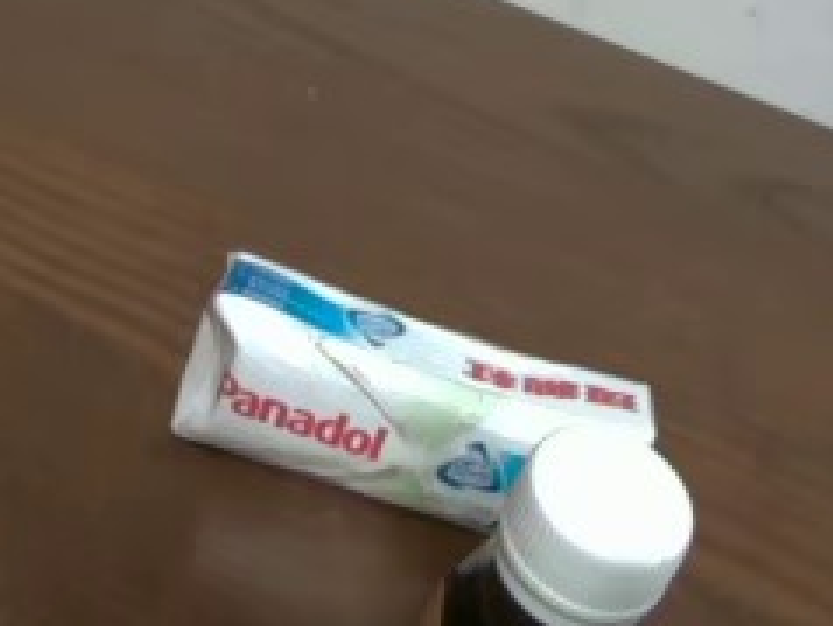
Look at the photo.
### Is the width of the white cap located at [596, 529] greater than 1.4 centimeters? Write 1 for yes and 0 for no.
1

### Which direction must the white cap located at [596, 529] be moved, horizontally, to be centred in the photograph?
Left

